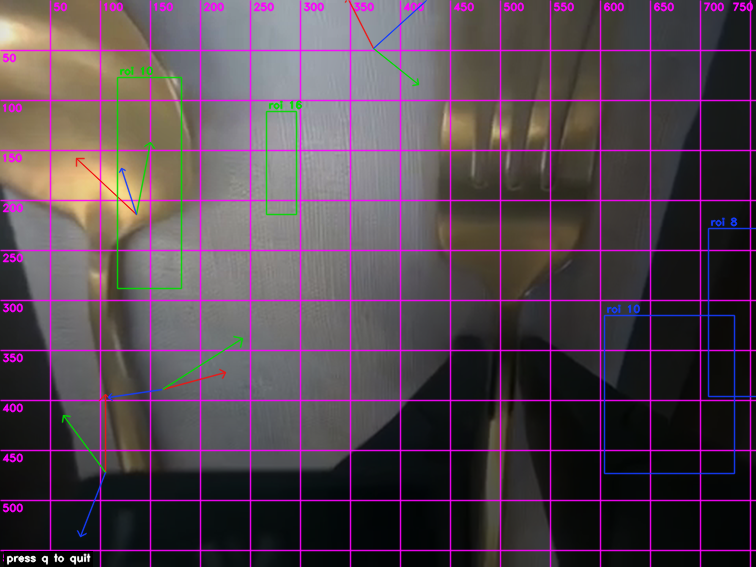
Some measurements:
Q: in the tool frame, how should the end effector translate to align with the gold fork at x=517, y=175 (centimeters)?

Right: 0.0 centimeters and up: 4.2 centimeters

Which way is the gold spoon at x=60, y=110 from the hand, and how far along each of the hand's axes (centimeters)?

Left: 7.2 centimeters, up: 5.3 centimeters and back: 1.2 centimeters

